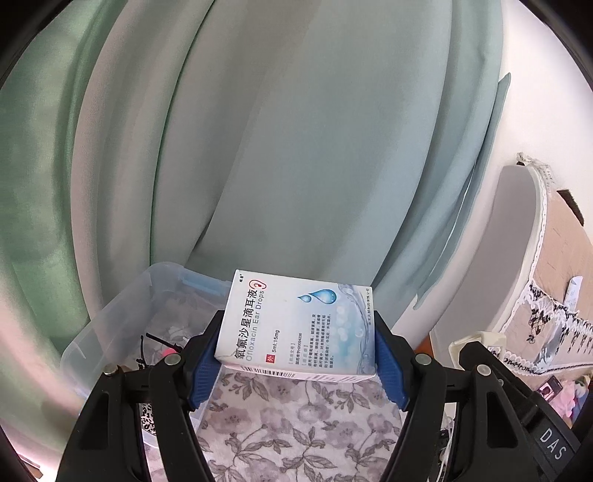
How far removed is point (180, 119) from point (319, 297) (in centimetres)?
37.7

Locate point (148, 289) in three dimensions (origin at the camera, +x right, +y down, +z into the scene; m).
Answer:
(-0.286, 0.067, 0.377)

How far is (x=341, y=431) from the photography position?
0.318 meters

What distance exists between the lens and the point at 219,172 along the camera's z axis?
0.375 m

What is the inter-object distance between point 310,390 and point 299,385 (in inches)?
0.93

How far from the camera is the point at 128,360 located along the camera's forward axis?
1.053 feet

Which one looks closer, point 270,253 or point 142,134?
point 142,134

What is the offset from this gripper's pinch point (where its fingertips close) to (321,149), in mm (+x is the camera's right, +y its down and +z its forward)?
(45, -207, 211)

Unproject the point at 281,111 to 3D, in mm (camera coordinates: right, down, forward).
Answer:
(-20, -222, 304)

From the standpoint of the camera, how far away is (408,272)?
17.67 inches

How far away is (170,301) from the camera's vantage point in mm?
422

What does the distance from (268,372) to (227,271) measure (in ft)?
1.377

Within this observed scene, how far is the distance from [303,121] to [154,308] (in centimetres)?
46.4

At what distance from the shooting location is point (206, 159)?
0.359 metres

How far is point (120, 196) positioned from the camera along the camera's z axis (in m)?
0.285

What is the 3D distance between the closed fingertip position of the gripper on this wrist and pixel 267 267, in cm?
34.8

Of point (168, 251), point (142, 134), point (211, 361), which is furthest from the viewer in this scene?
point (168, 251)

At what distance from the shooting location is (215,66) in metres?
0.269

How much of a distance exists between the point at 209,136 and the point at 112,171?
0.175 m

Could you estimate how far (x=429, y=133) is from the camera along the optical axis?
0.939 ft

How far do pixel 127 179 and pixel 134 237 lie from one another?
0.380ft

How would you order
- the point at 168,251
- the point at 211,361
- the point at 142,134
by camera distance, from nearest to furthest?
the point at 211,361 → the point at 142,134 → the point at 168,251

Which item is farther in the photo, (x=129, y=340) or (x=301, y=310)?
(x=129, y=340)

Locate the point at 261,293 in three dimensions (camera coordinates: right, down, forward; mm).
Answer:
(-15, 18, 106)

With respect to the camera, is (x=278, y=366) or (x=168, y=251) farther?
(x=168, y=251)

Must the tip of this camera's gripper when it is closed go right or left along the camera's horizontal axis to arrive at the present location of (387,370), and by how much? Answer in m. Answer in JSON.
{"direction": "right", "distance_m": 0.039}

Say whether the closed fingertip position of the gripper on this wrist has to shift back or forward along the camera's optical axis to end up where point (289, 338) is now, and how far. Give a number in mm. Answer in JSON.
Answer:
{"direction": "back", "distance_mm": 36}
